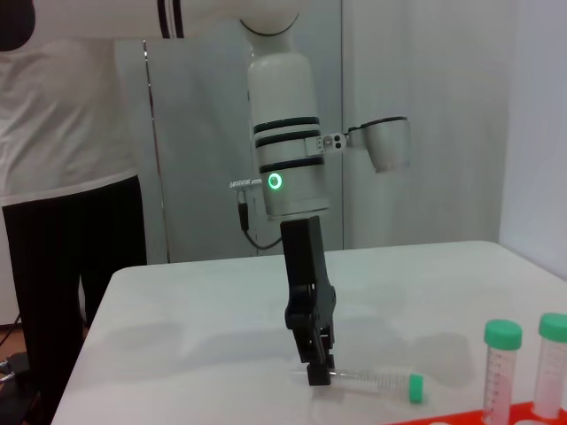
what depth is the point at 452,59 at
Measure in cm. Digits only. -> 106
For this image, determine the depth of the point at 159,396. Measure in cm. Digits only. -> 48
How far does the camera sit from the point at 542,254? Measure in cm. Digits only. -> 78
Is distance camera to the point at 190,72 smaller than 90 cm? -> no
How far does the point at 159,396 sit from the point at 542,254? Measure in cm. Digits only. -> 57
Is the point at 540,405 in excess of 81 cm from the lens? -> no
